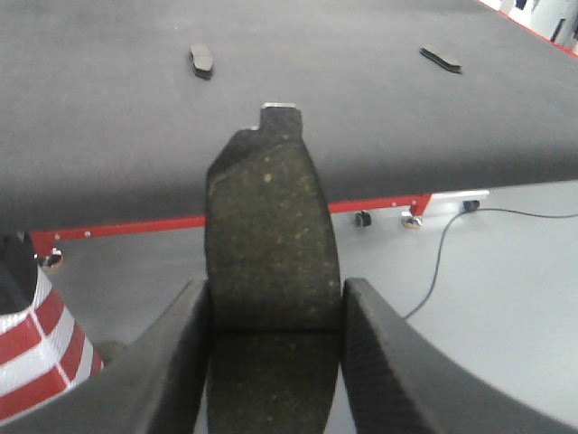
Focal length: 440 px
Subtracting the depth of point (118, 68) from that of point (449, 299) gives 800 millimetres.
The photo places point (503, 148) at a depth of 701 millimetres.
As the crow flies, point (303, 87) to point (165, 63) is 240 millimetres.
